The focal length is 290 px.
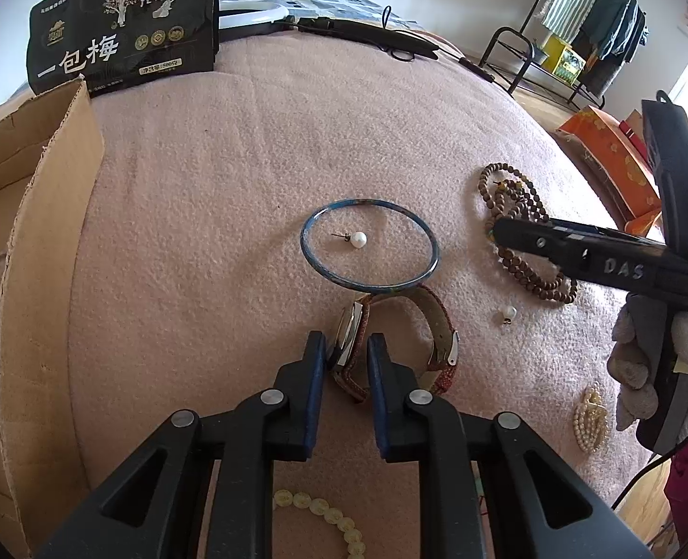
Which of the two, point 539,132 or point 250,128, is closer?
point 250,128

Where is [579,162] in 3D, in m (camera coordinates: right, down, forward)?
(1.263, -0.610, 1.099)

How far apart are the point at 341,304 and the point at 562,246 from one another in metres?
0.117

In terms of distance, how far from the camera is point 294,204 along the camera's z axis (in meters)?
0.161

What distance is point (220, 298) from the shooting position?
12.9 cm

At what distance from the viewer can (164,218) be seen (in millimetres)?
139

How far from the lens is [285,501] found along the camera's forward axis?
95 mm

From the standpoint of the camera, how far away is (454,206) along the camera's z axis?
0.189 metres

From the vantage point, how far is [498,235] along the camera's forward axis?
0.538 feet

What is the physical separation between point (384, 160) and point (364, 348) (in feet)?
0.437

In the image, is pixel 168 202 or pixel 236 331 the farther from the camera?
pixel 168 202

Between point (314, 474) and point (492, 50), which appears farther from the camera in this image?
point (492, 50)

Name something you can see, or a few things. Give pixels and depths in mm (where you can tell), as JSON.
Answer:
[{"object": "watch", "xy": [390, 343]}, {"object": "cardboard box", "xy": [35, 262]}, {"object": "pink blanket", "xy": [201, 205], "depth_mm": 148}, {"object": "pearl earring", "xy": [357, 239], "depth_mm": 153}]

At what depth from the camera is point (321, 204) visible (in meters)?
0.165

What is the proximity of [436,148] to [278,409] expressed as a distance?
8.90 inches

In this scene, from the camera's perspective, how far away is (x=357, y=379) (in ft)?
0.409

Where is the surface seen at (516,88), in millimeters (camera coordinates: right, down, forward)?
(1144, -1244, 1378)

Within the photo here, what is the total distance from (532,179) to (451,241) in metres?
0.158
